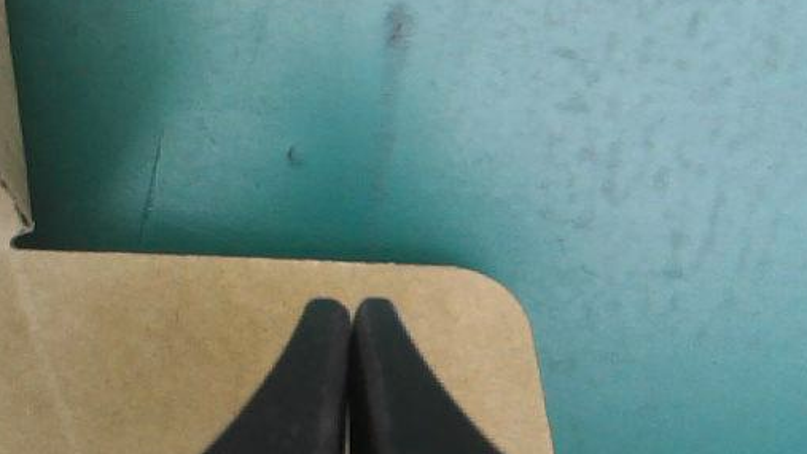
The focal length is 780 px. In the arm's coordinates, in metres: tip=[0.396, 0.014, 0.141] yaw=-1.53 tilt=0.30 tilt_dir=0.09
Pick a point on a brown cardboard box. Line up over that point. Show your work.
Brown cardboard box: at (21, 392)
Spot straight below the gripper: (349, 289)
Offset right in the image ≈ -0.067 m
Offset up in the image ≈ -0.022 m
Image right, in the arm's axes = (cos(yaw), sin(yaw)) = (cos(-1.53), sin(-1.53)) = (0.041, -0.999)
Image up, in the arm's axes = (-sin(yaw), cos(yaw)) = (0.999, 0.041)
Move = offset right * image right + offset up * image up = -0.067 * (0.041, -0.999) + (-0.022) * (0.999, 0.041) = (-0.025, 0.066) m
Target = tip + move = (0.396, 0.014) + (-0.025, 0.066) = (0.371, 0.080) m
Distance to move = sqrt((-0.025)^2 + 0.066^2) = 0.071 m
Lined up before moving (within 0.02 m)? 0.071 >= 0.02, so no
